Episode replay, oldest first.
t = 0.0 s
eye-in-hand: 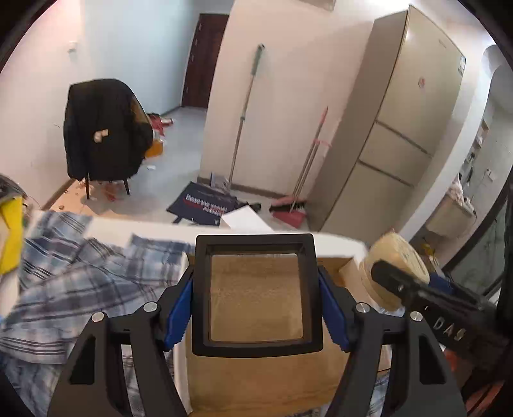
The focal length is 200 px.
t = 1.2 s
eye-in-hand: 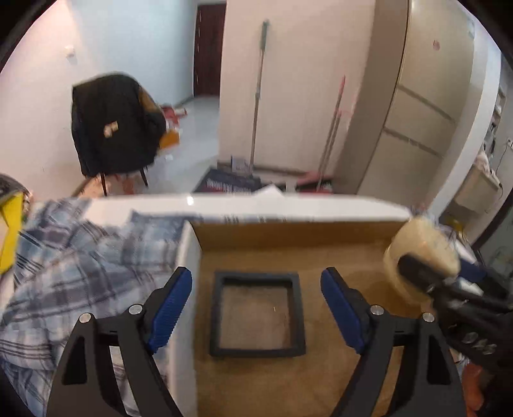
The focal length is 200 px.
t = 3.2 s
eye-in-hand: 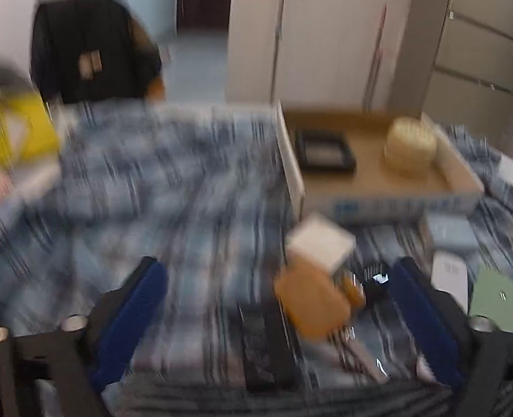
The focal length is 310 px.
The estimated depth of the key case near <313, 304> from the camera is 0.227 m.
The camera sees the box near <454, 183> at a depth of 0.364 m.
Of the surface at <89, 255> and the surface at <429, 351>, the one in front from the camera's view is the surface at <429, 351>.
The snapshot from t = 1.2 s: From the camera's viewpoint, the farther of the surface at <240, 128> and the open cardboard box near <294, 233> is the surface at <240, 128>.
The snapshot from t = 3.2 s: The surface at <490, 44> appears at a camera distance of 0.884 m.
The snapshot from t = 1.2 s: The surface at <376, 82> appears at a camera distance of 0.785 m.
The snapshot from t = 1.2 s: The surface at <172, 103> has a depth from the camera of 2.693 m.
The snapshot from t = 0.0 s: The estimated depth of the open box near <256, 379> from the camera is 0.161 m.
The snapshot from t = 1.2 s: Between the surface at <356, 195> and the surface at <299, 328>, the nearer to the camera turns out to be the surface at <299, 328>.
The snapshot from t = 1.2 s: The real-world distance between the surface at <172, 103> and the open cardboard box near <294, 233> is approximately 3.476 m.
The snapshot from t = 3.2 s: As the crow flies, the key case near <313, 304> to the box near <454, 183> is 0.288 m.
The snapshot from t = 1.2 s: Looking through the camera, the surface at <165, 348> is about 0.118 m away.
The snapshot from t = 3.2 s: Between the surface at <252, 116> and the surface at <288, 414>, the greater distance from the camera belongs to the surface at <252, 116>.
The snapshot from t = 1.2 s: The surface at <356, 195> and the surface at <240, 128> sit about 0.913 m from each other.
